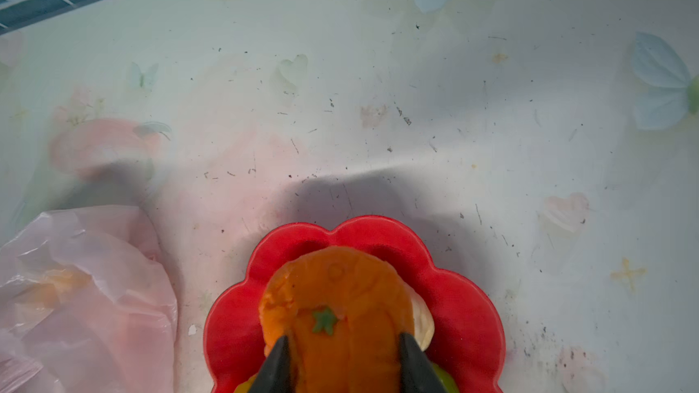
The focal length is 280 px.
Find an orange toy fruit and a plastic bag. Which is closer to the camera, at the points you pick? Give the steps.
Orange toy fruit: at (336, 300), depth: about 8.9 cm
Plastic bag: at (61, 322), depth: about 23.0 cm
Compare the depths: 8.9 < 23.0
Answer: orange toy fruit
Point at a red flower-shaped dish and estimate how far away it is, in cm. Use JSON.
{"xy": [466, 348], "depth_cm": 22.1}
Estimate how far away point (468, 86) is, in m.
0.272
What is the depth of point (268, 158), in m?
0.303
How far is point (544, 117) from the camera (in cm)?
25.8
